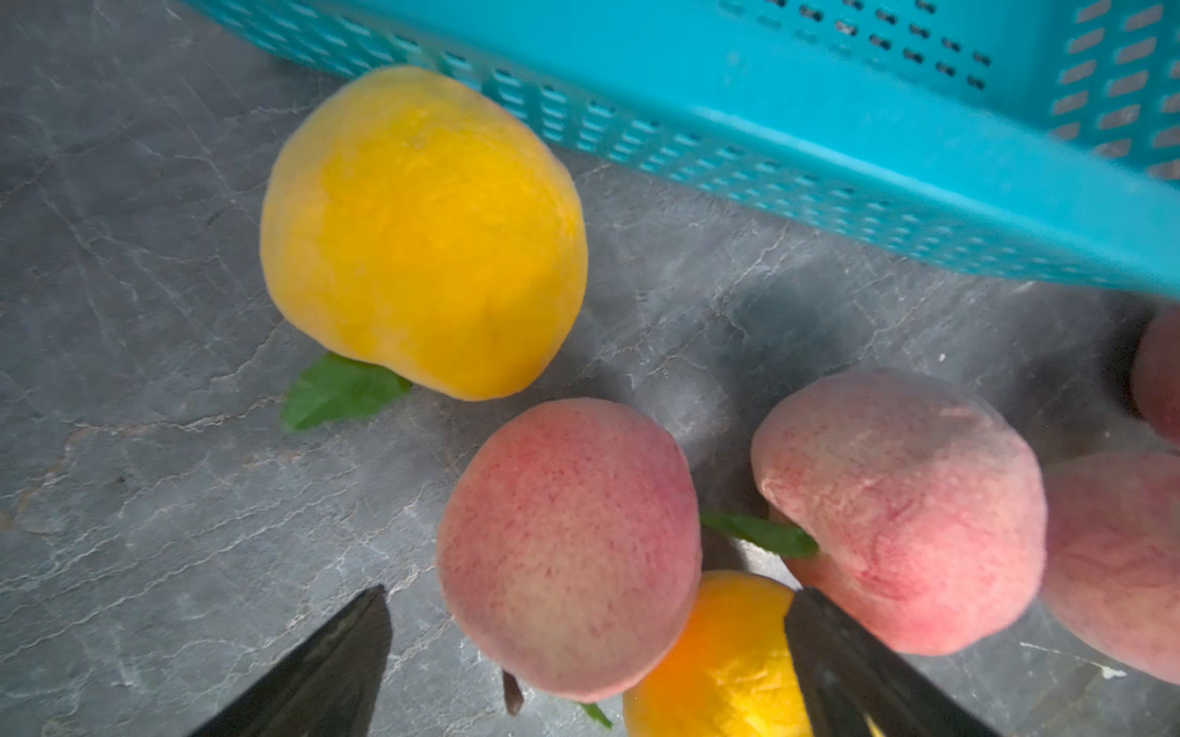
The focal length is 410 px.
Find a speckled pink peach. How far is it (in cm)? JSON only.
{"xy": [569, 548], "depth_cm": 8.8}
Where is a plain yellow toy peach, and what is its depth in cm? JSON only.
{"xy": [421, 229], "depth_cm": 8.0}
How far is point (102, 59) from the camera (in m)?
0.128
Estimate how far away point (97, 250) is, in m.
0.132
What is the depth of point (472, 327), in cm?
9.0
